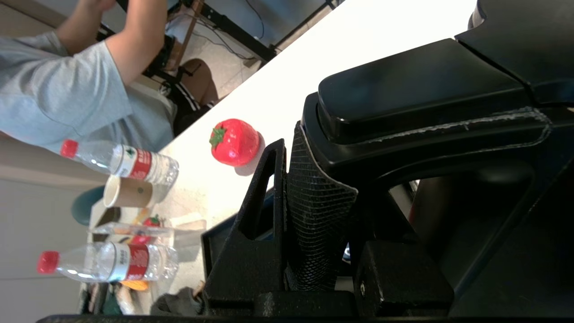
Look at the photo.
1. What's the distance from my viewpoint to the spot at <141, 97> in centimetres?
94.6 cm
2. The spot at <500, 92>: less than 9.3 cm from camera?
yes
3. I want to know how far the spot at <141, 61> is from the camera. Use centimetres.
73.8 cm
4. Which has the larger depth value, the spot at <326, 114> or the spot at <182, 237>?
the spot at <182, 237>
